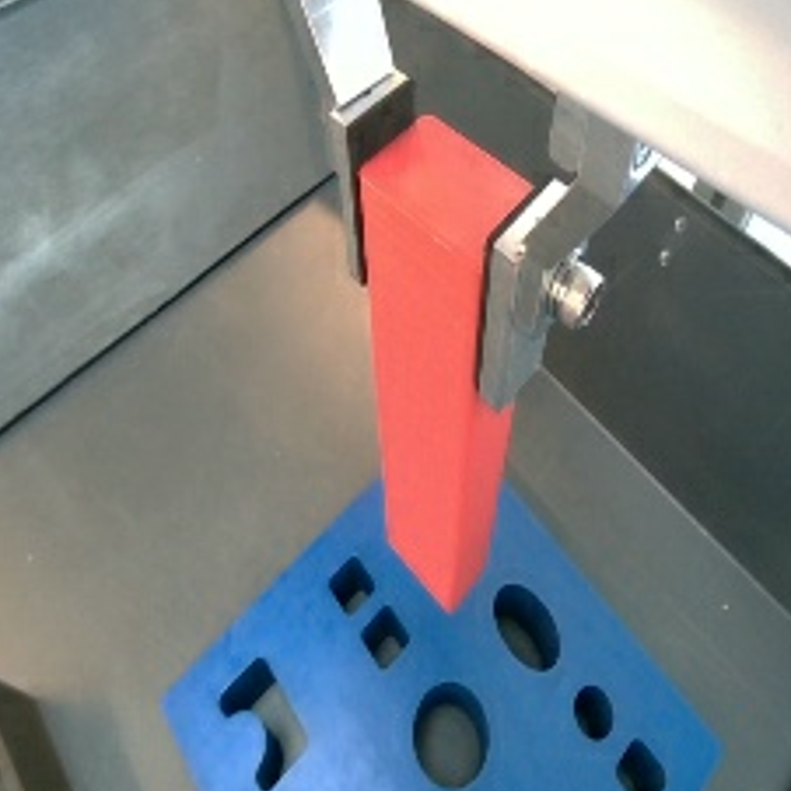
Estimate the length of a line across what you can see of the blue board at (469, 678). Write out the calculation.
Actual span ~ 28.3 cm
Edge pixels: (183, 678), (663, 678)
Span in the image = 663 - 183 = 480 px
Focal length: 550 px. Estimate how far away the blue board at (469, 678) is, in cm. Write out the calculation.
Distance = focal length * actual span / span in the image = 550 * 28.3 / 480 = 32.4 cm
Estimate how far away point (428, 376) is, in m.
0.151
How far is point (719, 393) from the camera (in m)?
0.364
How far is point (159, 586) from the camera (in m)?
0.396
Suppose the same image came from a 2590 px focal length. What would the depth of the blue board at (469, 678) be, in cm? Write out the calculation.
Distance = focal length * actual span / span in the image = 2590 * 28.3 / 480 = 152.7 cm
